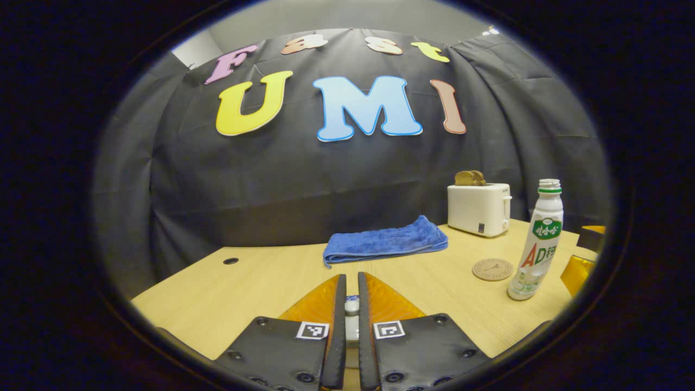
The depth of point (347, 209) is 59 centimeters.
Point (326, 207) and point (299, 143) sit about 27 centimeters from each other.
Point (363, 70) appears at a camera distance of 55 centimeters.
From where the picture was taken, point (326, 207) is about 58 centimeters away.
The depth of point (213, 172) is 54 centimeters.
By my estimate, point (299, 143) is 57 centimeters from the camera.
The estimated depth of point (347, 194) from the camera is 58 centimeters.
From the viewpoint of this photo, point (316, 228) is 60 centimeters away.
